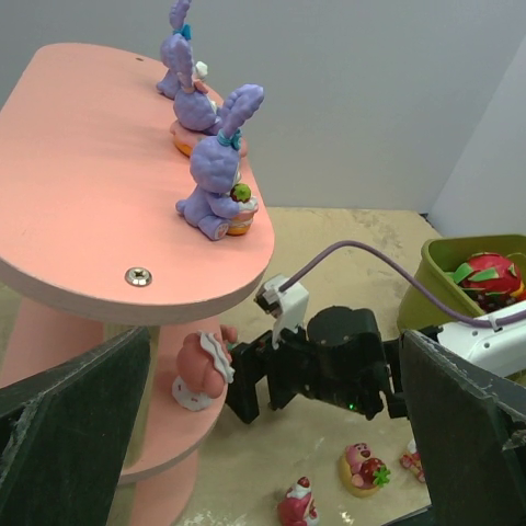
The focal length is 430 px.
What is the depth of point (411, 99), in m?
0.99
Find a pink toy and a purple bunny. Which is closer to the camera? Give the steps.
Pink toy: at (295, 510), depth ≈ 45.9 cm
Purple bunny: at (209, 208), depth ≈ 25.7 cm
Compare the depths: 25.7 < 45.9
Closer: purple bunny
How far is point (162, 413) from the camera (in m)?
0.34
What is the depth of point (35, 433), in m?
0.08
